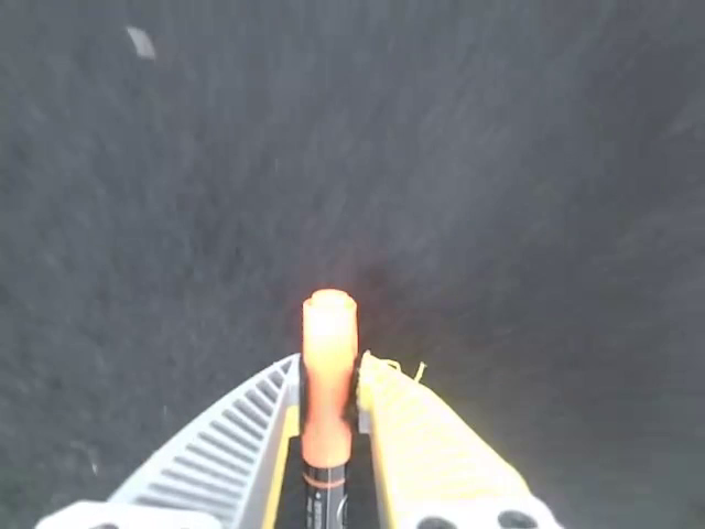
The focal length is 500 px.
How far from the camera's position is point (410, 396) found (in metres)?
0.11

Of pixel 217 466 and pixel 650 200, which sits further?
pixel 650 200

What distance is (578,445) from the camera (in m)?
0.21

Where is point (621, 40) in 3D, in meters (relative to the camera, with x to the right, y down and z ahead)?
(0.085, -0.067, 0.153)

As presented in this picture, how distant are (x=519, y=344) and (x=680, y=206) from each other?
0.240ft

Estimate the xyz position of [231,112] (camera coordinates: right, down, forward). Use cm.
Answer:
(-3.3, -4.4, 14.9)

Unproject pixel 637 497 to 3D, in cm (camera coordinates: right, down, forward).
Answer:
(13.2, 10.5, 22.2)

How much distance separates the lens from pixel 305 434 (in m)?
0.14

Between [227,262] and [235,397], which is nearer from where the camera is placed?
[235,397]

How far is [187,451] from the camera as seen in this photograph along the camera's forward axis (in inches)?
3.71

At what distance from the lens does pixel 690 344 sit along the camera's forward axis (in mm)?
196

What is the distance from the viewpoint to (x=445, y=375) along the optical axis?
188 millimetres

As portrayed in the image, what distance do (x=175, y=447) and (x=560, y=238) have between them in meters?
0.14

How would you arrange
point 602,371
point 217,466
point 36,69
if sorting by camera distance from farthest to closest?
point 602,371
point 36,69
point 217,466

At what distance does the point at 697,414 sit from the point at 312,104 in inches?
7.95

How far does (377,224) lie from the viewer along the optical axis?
0.17 meters

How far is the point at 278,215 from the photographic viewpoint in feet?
0.53

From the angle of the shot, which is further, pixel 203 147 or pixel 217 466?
pixel 203 147

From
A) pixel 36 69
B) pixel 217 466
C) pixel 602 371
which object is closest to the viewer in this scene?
pixel 217 466

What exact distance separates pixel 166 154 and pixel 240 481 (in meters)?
0.10

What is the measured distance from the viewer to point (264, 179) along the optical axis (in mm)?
157

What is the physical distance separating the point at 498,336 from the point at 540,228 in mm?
42

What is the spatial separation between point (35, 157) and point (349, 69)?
9.5cm
